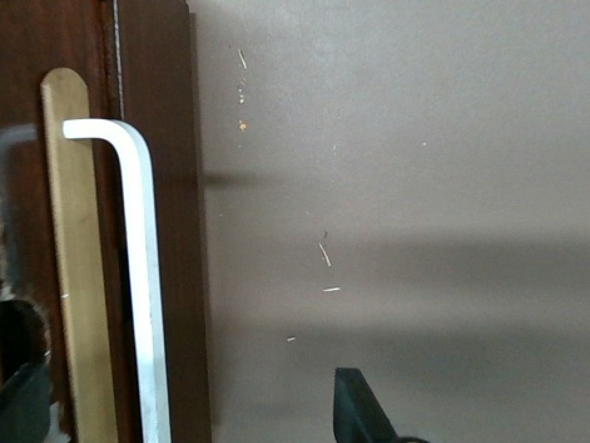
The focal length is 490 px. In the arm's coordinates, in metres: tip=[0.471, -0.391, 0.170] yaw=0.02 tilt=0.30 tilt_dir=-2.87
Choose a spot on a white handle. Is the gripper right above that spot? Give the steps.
White handle: pixel (143, 303)
Spot straight below the gripper: (283, 243)
Offset right in the image ≈ -0.028 m
Offset up in the image ≈ 0.016 m (as if seen from straight overhead; perspective puts the point's pixel below the landing spot)
Image right, in the arm's axes = (cos(yaw), sin(yaw)) = (cos(0.02), sin(0.02)) = (1.000, 0.020)
Image up, in the arm's axes = (-sin(yaw), cos(yaw)) = (-0.020, 1.000)
Move = offset right · image right + offset up · image up = -0.028 · (1.000, 0.020) + 0.016 · (-0.020, 1.000) = (-0.028, 0.015) m
Target = tip + move = (0.471, -0.391) + (-0.028, 0.015) = (0.443, -0.376) m
Length of the move = √((-0.028)² + 0.015²) = 0.032 m
Lined up (within 0.02 m)? 0.032 ≥ 0.02, so no
